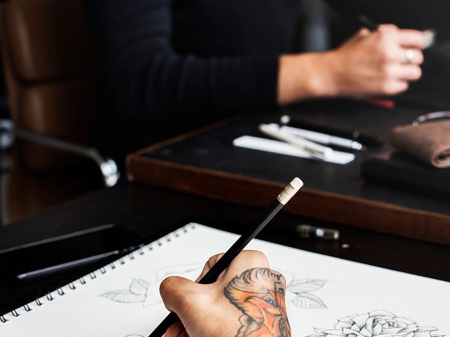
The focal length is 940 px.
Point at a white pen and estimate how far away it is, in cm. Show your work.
Pixel: (322, 138)
Opposite edges: (279, 127), (362, 147)
Apparent size = √((362 - 279)² + (147 - 127)²) = 85 px
Actual size ≈ 9.6 cm
Distance from the camera = focal length × actual size / apparent size = 940 × 9.6 / 85 = 106.2 cm
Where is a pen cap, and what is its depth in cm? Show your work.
Pixel: (317, 232)
Opposite edges: (297, 229), (339, 236)
Apparent size = √((339 - 297)² + (236 - 229)²) = 43 px
Actual size ≈ 3.9 cm
Distance from the camera = focal length × actual size / apparent size = 940 × 3.9 / 43 = 85.3 cm
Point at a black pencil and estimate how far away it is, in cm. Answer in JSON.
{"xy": [228, 256], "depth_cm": 68.0}
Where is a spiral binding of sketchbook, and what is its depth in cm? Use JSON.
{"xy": [89, 277], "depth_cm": 77.6}
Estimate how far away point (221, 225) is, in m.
0.89
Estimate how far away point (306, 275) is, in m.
0.78
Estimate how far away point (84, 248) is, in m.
0.83
